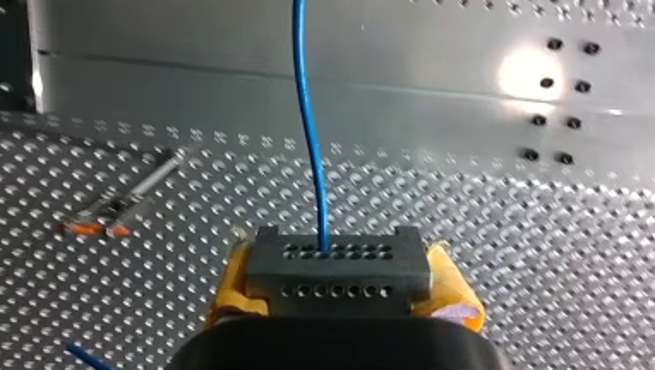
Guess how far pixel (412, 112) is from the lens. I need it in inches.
Roughly 17.1 in.

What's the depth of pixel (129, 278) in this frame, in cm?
I'd estimate 48.0 cm.

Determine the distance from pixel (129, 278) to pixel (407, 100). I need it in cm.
The distance is about 30.0 cm.

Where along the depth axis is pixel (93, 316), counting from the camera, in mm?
I'd say 492 mm.

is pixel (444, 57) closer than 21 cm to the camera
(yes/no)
no

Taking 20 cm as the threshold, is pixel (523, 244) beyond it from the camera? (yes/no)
yes

